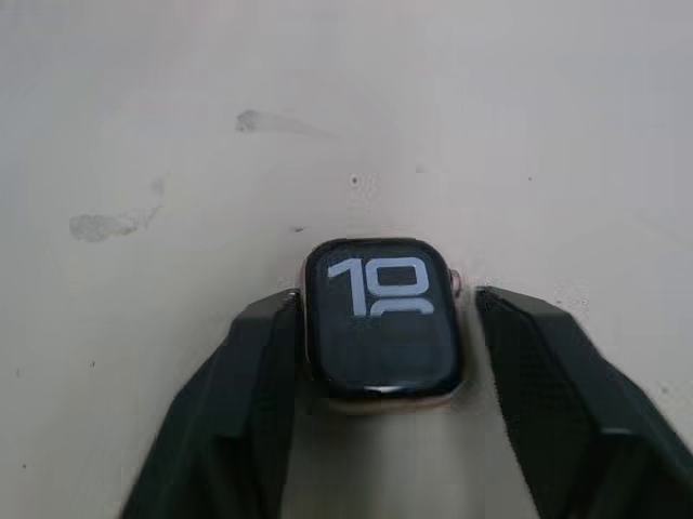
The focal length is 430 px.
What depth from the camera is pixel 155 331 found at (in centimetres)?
10.3

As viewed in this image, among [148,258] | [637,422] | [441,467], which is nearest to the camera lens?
[637,422]

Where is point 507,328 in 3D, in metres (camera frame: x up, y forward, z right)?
(-0.014, 0.083, 0.032)

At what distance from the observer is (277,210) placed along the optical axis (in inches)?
4.73

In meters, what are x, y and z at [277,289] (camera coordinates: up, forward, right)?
(-0.008, 0.109, -0.018)

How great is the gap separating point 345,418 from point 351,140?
82mm

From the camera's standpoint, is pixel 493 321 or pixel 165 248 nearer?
pixel 493 321

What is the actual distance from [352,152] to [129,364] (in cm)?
8.4

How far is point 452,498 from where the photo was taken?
86mm

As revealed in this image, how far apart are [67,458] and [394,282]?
7.9cm

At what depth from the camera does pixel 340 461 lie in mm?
90

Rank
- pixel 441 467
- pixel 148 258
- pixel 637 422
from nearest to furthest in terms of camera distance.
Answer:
pixel 637 422 < pixel 441 467 < pixel 148 258

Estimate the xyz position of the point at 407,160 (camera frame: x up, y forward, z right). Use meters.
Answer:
(0.029, 0.129, 0.019)

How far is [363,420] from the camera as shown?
0.094 meters

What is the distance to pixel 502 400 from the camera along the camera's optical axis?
0.084 metres

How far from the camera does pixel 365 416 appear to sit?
9.5 cm

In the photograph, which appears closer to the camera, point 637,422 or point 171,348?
point 637,422

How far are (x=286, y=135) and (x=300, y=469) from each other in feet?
0.310

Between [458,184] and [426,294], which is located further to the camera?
[458,184]

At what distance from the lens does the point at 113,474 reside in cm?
8.7

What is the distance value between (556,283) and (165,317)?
10.0 centimetres

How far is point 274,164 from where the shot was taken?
12.8 centimetres

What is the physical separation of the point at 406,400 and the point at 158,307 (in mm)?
65
